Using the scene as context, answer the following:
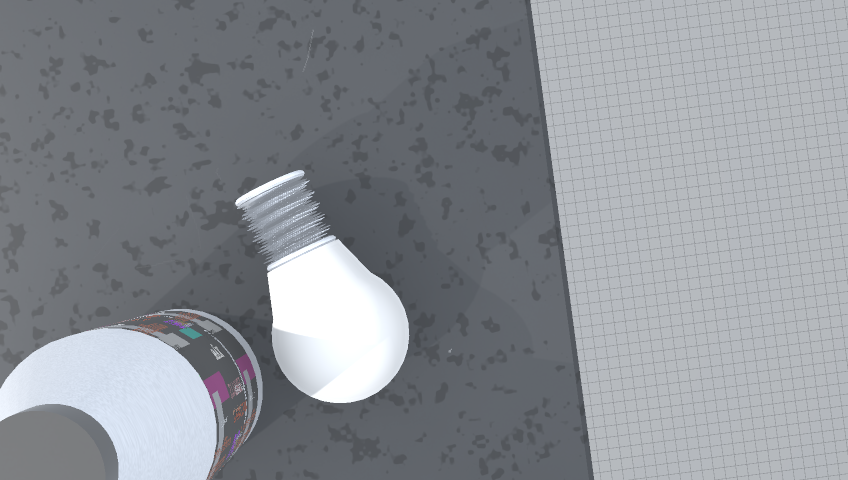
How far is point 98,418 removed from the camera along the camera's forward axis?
32.5 cm

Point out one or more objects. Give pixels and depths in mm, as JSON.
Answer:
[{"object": "bulb", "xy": [323, 300], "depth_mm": 444}]

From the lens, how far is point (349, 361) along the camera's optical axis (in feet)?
1.448

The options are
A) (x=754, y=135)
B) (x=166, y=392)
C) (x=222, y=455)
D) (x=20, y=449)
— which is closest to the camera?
(x=20, y=449)

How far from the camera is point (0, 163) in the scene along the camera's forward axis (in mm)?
485

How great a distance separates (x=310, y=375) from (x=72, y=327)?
0.313ft

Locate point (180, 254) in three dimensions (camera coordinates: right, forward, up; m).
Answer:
(-0.084, 0.485, -0.005)

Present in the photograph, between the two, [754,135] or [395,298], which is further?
[754,135]

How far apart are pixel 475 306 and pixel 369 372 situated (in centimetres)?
5.6

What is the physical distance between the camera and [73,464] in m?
0.304

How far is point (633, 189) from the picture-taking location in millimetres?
1267

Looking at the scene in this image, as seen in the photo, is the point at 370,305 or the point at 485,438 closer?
the point at 370,305

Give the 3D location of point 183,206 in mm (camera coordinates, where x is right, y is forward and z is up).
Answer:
(-83, 485, 12)

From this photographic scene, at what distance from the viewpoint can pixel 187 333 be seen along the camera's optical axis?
16.29 inches

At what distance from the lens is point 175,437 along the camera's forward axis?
346mm

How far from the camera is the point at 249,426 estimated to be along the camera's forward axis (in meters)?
0.459

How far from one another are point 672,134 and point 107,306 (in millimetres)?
859
